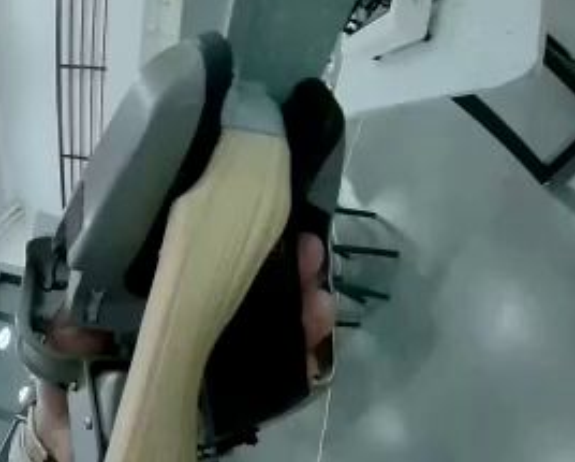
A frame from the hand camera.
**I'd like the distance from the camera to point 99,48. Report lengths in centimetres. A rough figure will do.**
About 461 centimetres from the camera.

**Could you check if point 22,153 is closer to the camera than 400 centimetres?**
no

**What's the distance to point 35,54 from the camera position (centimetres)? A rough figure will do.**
I'd estimate 444 centimetres.

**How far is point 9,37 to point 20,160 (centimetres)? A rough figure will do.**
roughly 227 centimetres

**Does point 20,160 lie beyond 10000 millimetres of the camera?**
no

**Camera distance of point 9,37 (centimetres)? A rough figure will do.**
Approximately 404 centimetres.

